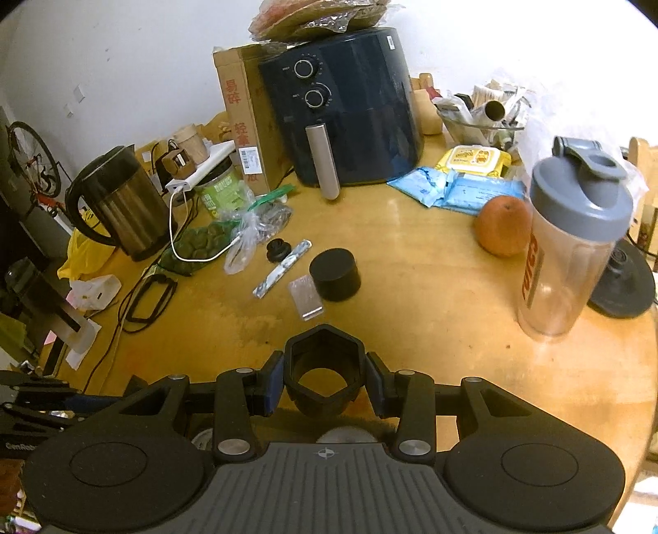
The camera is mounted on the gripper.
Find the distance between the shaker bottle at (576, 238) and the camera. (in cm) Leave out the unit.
16.4

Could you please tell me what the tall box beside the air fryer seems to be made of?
It seems to be made of brown cardboard.

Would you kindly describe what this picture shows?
A black robotic gripper faces a cluttered wooden table holding a dark air fryer, a kettle, a shaker bottle, a round fruit, cables, packets and other small items.

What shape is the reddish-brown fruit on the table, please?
Roughly round

